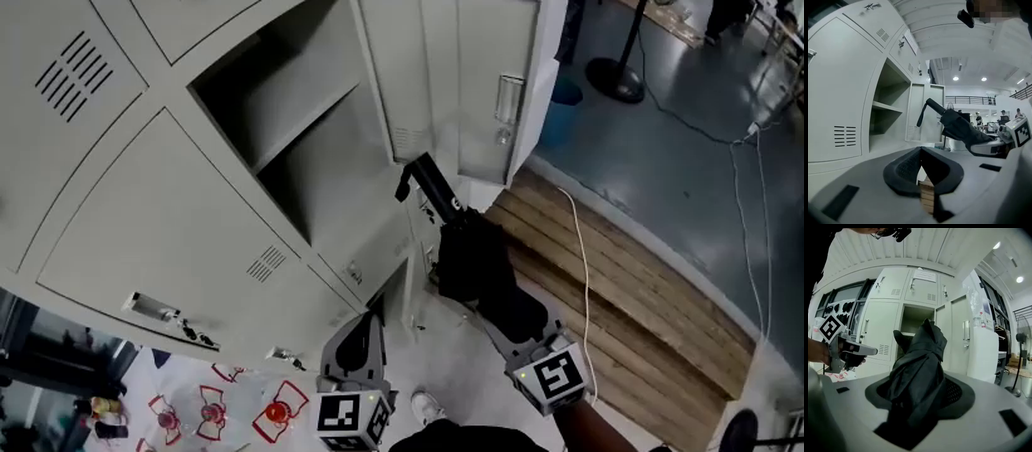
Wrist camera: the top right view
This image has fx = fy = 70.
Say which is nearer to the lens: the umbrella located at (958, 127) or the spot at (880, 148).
the umbrella located at (958, 127)

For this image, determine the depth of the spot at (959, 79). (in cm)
490 cm

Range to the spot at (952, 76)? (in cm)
485 cm

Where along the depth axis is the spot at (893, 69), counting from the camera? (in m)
0.32 m

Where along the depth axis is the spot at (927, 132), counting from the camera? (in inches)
17 in

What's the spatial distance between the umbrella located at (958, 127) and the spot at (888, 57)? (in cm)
41 cm

